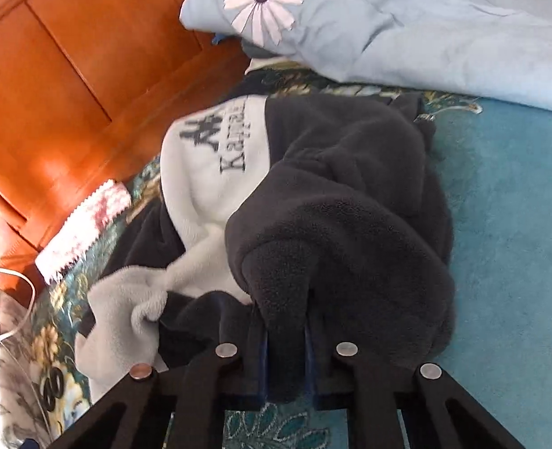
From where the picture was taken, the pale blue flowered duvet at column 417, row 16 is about 32.6 cm away.
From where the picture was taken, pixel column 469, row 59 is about 24.0 cm away.
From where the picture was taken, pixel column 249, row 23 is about 35.9 cm away.
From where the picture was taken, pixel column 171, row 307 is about 17.3 cm away.
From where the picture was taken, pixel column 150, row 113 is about 50.2 cm away.
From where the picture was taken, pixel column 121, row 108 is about 45.4 cm away.
